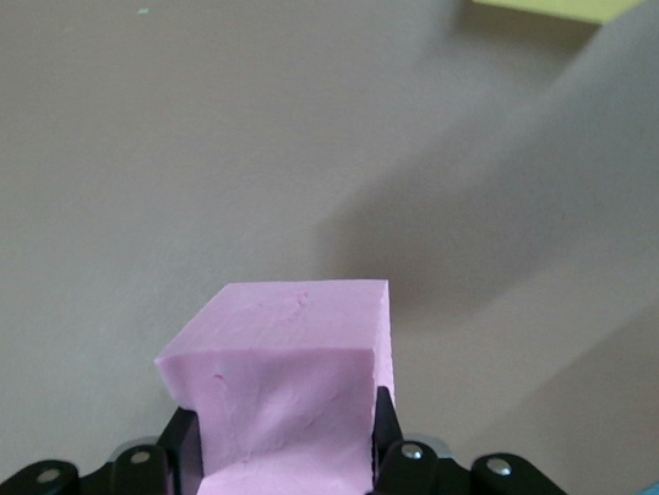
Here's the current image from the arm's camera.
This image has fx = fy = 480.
Range to the spot at pixel 331,330?
13.4cm

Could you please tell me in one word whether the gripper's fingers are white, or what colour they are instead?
Black

How far are the pink block located at 279,357 and the spot at pixel 265,33 from each other?
17.3cm

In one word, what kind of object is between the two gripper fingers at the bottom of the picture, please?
Block

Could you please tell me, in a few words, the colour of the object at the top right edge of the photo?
Yellow, slightly greenish

